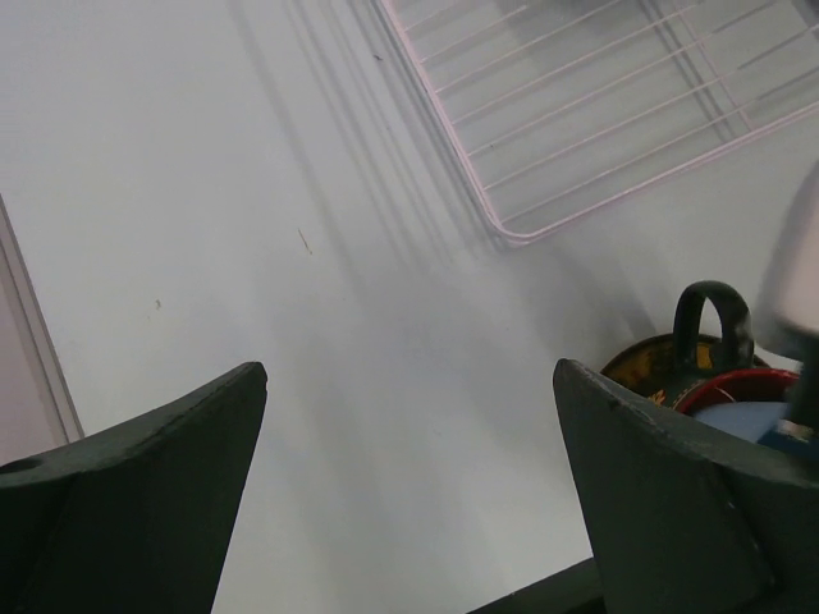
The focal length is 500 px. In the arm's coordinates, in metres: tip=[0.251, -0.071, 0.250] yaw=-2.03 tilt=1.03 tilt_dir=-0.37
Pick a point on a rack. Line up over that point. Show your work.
Rack: pixel (570, 102)
Where the gripper would land: (457, 377)
Gap right in the picture: about 0.094 m
Gap up in the picture: about 0.216 m
Picture right, in the arm's axes = (cos(yaw), sin(yaw)) = (cos(-2.03), sin(-2.03)) = (-0.443, -0.896)
Picture up, in the arm's axes = (-sin(yaw), cos(yaw)) = (0.896, -0.443)
Move = gap right * picture right + gap up * picture up = 0.094 * (-0.443, -0.896) + 0.216 * (0.896, -0.443) = (0.152, -0.180) m
Goal = tip + move = (0.251, -0.071) + (0.152, -0.180) = (0.403, -0.251) m
Distance to move = sqrt(0.152^2 + (-0.180)^2) = 0.236 m
Lined up before the move (within 0.02 m)? 0.236 >= 0.02, so no
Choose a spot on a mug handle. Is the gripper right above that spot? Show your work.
Mug handle: pixel (735, 354)
Where the gripper would land: (457, 377)
Gap right in the picture: about 0.159 m
Gap up in the picture: about 0.010 m
Picture right, in the arm's axes = (cos(yaw), sin(yaw)) = (cos(-2.03), sin(-2.03)) = (-0.443, -0.896)
Picture up, in the arm's axes = (-sin(yaw), cos(yaw)) = (0.896, -0.443)
Move = gap right * picture right + gap up * picture up = 0.159 * (-0.443, -0.896) + 0.010 * (0.896, -0.443) = (-0.061, -0.147) m
Goal = tip + move = (0.251, -0.071) + (-0.061, -0.147) = (0.190, -0.218) m
Distance to move = sqrt((-0.061)^2 + (-0.147)^2) = 0.159 m
Lined up (within 0.02 m)? 0.159 >= 0.02, so no
